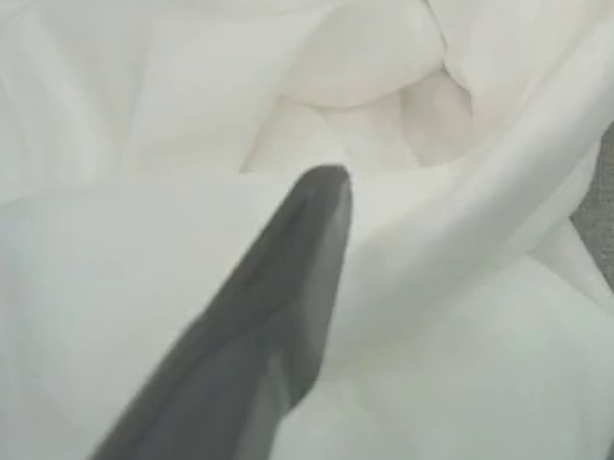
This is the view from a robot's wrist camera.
Which sits closer to the camera, the surface at (588, 424) or the surface at (415, 19), in this frame? Return JSON. Answer: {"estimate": "surface at (588, 424)"}
Need to know how much deeper the surface at (6, 134) is than the surface at (372, 445). Report lengths in inches. A rough figure will do. Return JSON. Answer: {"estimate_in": 2}
How much distance separates the camera from the surface at (457, 69)? Report lengths in inches. A rough figure will do. Return JSON. Answer: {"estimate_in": 6}
Estimate how far from the lens the surface at (515, 413) is. Report lengths in inches. A rough figure will do. Return JSON. Answer: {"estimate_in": 6}
What's the camera's distance to the surface at (268, 338)? Report lengths in inches. A rough figure will do. Return JSON. Answer: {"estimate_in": 3}
For the log: distance between the surface at (415, 19) and the surface at (6, 134)? Report lengths in inches. A rough figure will do. Return JSON. Answer: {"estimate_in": 4}
